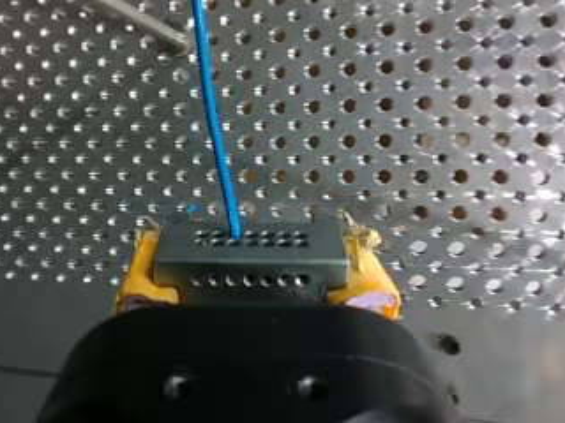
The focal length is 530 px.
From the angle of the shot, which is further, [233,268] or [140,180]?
[140,180]

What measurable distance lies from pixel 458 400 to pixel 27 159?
1.012 feet

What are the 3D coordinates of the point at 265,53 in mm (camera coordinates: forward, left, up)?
(309, 10, 92)

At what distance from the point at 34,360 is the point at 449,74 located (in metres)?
0.325

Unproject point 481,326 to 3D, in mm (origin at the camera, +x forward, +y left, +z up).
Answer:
(303, -110, -65)

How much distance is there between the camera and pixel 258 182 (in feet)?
1.038

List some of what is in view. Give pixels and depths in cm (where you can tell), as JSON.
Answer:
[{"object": "dark grey connector", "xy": [248, 258], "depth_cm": 11.5}, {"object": "blue cable", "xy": [218, 124]}]

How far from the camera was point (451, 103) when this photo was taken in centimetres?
29.2

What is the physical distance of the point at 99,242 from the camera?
1.117 ft

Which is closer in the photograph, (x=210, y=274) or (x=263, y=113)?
(x=210, y=274)

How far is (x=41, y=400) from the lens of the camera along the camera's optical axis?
363 millimetres

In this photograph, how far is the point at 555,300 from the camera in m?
0.294

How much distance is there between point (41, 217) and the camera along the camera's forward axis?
1.137ft

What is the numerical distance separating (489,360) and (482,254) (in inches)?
2.37

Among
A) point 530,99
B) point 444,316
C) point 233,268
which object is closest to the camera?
point 233,268

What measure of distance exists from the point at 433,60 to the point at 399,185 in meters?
0.069

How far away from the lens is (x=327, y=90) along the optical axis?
305mm

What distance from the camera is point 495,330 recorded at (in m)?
0.302
